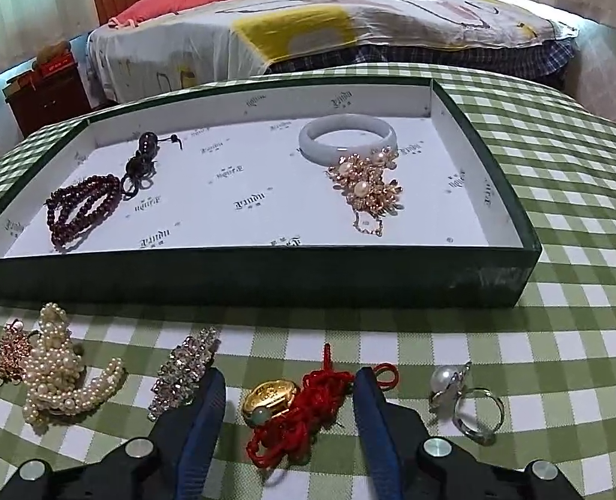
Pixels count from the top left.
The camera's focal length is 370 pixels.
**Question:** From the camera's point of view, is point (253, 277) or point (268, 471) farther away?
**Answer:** Point (253, 277)

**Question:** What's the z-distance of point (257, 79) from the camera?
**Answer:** 46.4 centimeters

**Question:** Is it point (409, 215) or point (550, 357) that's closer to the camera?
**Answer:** Point (550, 357)

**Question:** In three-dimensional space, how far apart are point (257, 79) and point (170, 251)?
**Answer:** 40.4 centimeters

